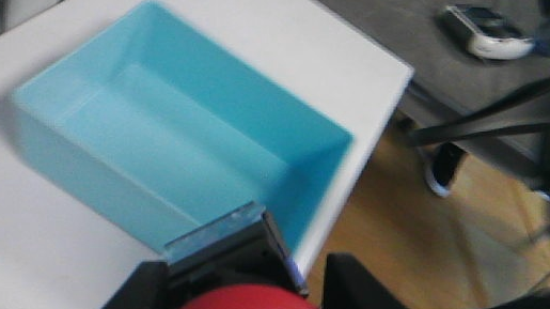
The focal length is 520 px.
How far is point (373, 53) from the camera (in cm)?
95.3
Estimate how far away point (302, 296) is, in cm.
12.7
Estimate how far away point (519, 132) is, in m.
0.223
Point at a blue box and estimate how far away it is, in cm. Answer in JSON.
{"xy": [150, 123], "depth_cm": 66.1}
